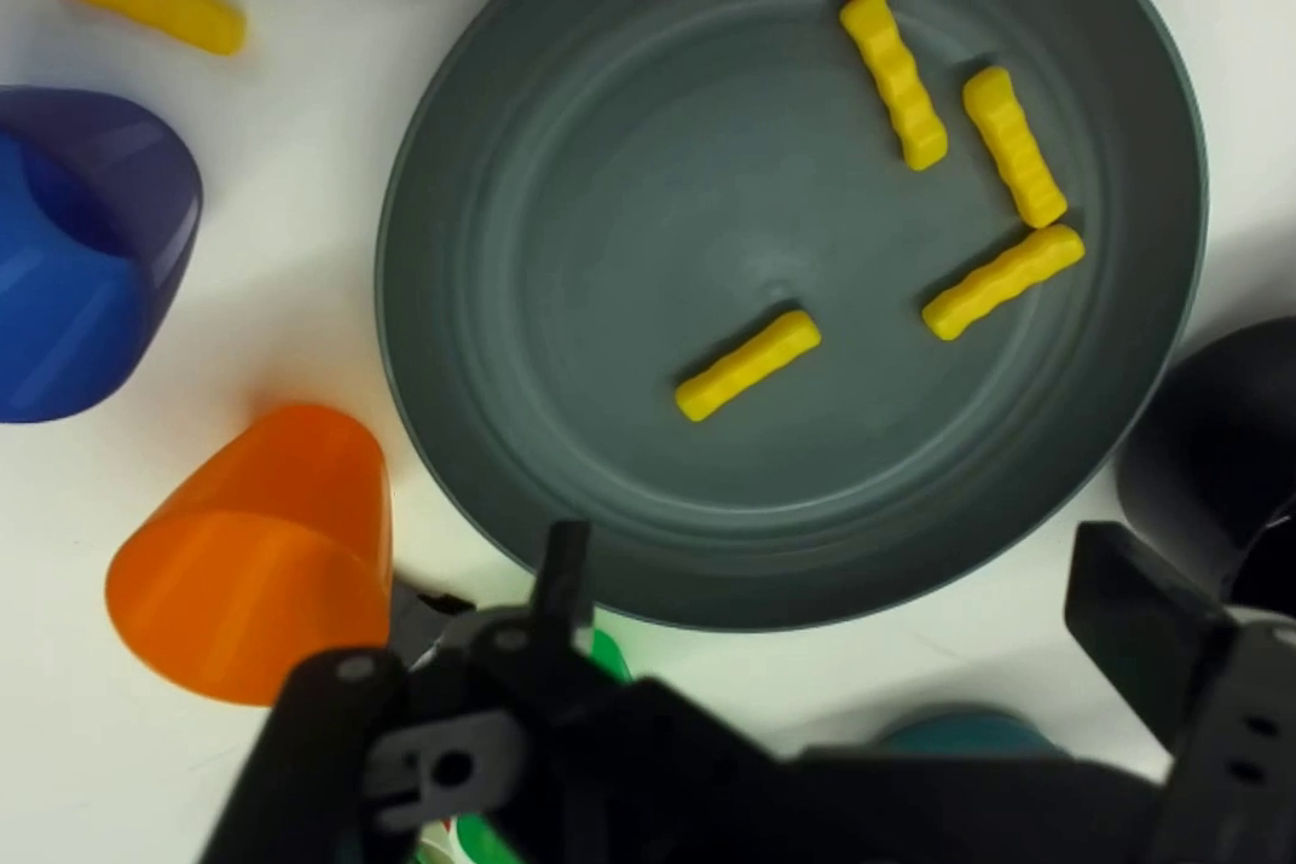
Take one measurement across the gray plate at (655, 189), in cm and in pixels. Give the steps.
Physical size ≈ 25.4 cm
Opposite edges: (379, 314), (1182, 314)
Apparent size = 1182 - 379 = 803 px
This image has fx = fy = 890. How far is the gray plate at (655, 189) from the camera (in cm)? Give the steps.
Depth = focal length * physical size / apparent size = 890 * 25.4 / 803 = 28.2 cm
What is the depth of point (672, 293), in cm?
30.0
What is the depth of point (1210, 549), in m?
0.295
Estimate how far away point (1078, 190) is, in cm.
28.8
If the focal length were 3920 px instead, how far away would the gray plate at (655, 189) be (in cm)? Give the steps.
Depth = focal length * physical size / apparent size = 3920 * 25.4 / 803 = 124.0 cm
